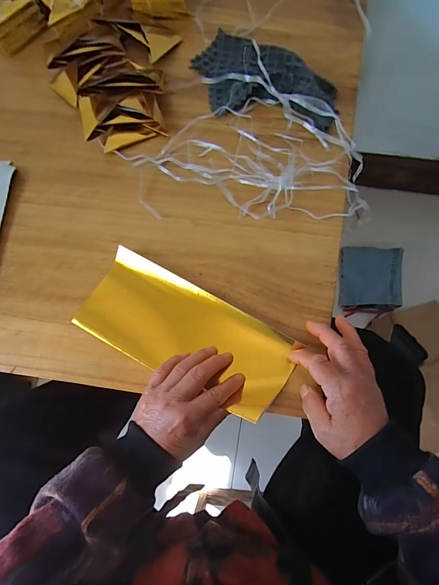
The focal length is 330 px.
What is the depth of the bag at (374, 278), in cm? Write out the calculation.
Edges: (338, 278), (402, 278)
True span ~ 16.6 cm
Span in the image = 402 - 338 = 64 px
Depth = focal length * true span / span in the image = 330 * 16.6 / 64 = 85.6 cm
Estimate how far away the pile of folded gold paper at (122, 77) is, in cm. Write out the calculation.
Edges: (113, 18), (113, 152)
True span ~ 18.2 cm
Span in the image = 152 - 18 = 134 px
Depth = focal length * true span / span in the image = 330 * 18.2 / 134 = 44.8 cm
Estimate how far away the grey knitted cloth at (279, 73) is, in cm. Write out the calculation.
Edges: (190, 64), (335, 106)
True span ~ 20.4 cm
Span in the image = sqrt((335 - 190)**2 + (106 - 64)**2) = 151 px
Depth = focal length * true span / span in the image = 330 * 20.4 / 151 = 44.6 cm
